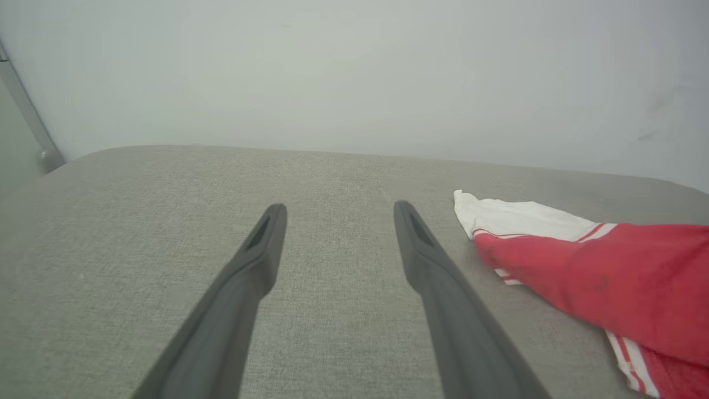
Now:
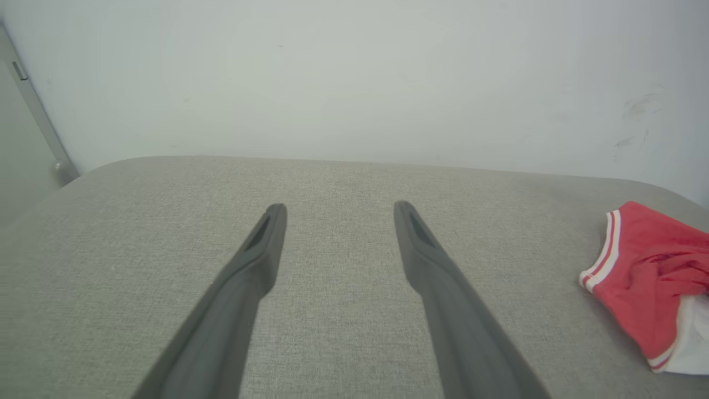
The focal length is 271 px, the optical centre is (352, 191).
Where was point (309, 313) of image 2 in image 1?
[311, 338]
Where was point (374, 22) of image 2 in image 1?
[385, 0]
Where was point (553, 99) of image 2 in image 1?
[575, 89]
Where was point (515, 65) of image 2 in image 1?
[536, 51]
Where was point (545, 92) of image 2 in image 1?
[567, 81]
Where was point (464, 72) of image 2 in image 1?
[481, 58]
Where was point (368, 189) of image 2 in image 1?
[377, 185]
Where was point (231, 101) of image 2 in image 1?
[227, 86]
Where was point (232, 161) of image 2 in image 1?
[226, 151]
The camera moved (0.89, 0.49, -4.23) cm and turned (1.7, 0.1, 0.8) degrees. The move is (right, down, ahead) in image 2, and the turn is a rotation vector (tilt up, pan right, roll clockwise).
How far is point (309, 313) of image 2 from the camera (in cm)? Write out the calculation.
Match in image 1: (311, 338)
Lens distortion: small
Without the rotation = (311, 338) rotated by (-1.7, -0.1, -0.8) degrees = (312, 349)
Shift in y = 349 - 313 = 36 px
Pixels from centre = 349 - 191 = 158 px
Depth = (focal length × move down - pixels from centre × move ahead) / shift = (271 × 0.49 - 158 × (-4.23)) / 36 = (132.79 - (-668.34)) / 36 = 801.13 / 36 = 22.3 cm
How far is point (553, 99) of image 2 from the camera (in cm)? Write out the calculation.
Match in image 1: (575, 89)
Lens distortion: too large to triangulate
Estimated depth ≈ 59.7 cm
